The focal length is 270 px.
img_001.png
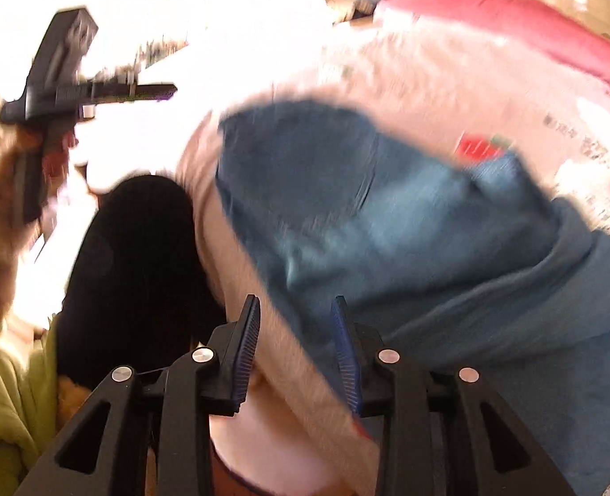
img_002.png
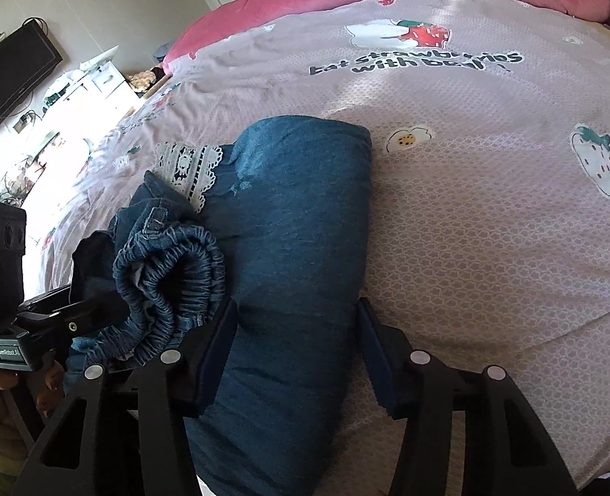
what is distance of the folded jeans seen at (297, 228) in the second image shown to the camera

about 5.1 in

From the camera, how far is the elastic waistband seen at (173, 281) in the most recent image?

about 5.6 in

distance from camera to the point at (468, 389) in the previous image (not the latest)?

about 2.3 in

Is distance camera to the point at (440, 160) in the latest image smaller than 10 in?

yes

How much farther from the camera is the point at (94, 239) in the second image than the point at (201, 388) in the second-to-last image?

3.3 in

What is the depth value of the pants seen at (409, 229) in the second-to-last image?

about 6.1 in

